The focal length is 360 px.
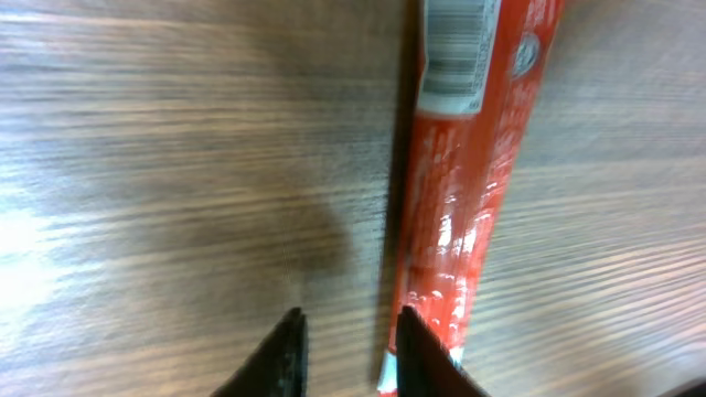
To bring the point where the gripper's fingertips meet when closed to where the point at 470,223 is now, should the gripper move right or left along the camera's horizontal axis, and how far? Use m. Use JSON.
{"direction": "right", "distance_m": 0.031}

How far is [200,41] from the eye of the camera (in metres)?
0.065

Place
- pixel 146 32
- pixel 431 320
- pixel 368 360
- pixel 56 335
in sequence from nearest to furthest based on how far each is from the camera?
1. pixel 146 32
2. pixel 56 335
3. pixel 431 320
4. pixel 368 360

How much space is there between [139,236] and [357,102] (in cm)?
5.7

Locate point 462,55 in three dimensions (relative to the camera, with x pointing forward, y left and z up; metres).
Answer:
(0.073, -0.022, 0.029)

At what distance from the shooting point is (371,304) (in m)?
0.118

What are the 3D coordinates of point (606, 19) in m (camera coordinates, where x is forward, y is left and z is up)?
(0.096, -0.069, 0.049)

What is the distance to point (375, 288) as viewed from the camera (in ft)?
0.377

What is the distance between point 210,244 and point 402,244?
0.170ft

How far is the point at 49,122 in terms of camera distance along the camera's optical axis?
0.062 metres

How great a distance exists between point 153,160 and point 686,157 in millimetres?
193

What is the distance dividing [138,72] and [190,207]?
0.096ft

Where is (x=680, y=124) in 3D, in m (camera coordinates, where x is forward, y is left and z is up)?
(0.133, -0.123, 0.028)

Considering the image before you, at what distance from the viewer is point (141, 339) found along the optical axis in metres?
0.092

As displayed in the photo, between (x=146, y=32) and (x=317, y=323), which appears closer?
(x=146, y=32)

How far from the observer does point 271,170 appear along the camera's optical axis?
0.082m

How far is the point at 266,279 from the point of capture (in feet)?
0.318

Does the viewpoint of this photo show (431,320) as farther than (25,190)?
Yes

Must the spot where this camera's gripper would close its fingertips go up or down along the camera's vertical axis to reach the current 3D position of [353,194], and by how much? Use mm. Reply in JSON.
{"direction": "up", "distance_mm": 35}

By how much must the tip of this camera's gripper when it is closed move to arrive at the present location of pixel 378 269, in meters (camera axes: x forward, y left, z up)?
(0.016, -0.009, 0.012)

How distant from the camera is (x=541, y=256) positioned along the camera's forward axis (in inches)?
5.57

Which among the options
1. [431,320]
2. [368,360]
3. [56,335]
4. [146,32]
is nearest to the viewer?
[146,32]

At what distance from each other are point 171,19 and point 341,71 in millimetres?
33

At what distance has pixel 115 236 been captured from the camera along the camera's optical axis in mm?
76

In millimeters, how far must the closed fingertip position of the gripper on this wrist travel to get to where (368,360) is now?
46

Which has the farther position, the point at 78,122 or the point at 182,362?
the point at 182,362

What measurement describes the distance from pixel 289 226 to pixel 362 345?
2.38 inches
